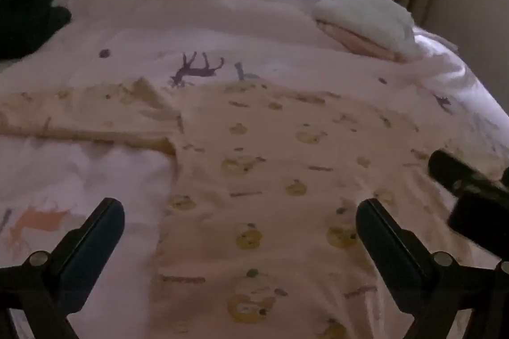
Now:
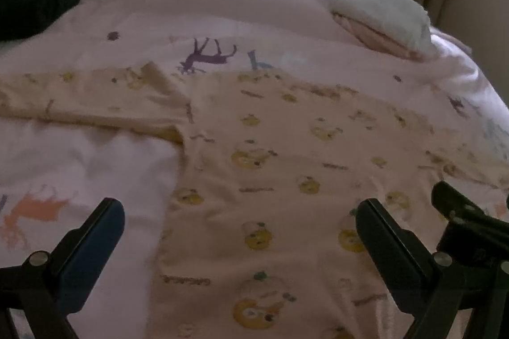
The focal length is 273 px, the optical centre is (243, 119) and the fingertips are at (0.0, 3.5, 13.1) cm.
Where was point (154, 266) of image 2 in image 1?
[151, 267]
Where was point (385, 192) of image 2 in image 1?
[371, 190]
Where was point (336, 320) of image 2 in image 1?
[327, 312]
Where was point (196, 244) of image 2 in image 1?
[190, 246]
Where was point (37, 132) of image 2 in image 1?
[36, 149]
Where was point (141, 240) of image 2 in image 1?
[138, 244]
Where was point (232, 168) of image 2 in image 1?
[222, 175]
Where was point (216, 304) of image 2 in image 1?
[211, 300]
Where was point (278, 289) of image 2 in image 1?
[270, 285]
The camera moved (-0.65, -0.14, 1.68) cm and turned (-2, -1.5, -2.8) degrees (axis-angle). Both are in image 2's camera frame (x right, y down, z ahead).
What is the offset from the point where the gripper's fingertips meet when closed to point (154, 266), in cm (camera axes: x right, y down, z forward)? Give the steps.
In image 1: (151, 267)
Lens distortion: too large to triangulate
Estimated depth ≈ 17.3 cm
Right of the camera ≈ -6.6 cm
Down from the camera ≈ 10.8 cm
From the fingertips = (right, down, depth) − fingertips = (-6.6, 10.8, 17.3) − (0.0, 3.5, 13.1) = (-6.6, 7.3, 4.2) cm
Between the fingers? no
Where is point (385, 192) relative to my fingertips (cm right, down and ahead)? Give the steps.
In image 1: (371, 190)
Lens distortion: too large to triangulate
Estimated depth ≈ 27.0 cm
Right of the camera ≈ 16.0 cm
Down from the camera ≈ 8.2 cm
From the fingertips = (right, down, depth) − fingertips = (16.0, 8.2, 27.0) − (0.0, 3.5, 13.1) = (16.0, 4.7, 13.9) cm
Between the fingers? no
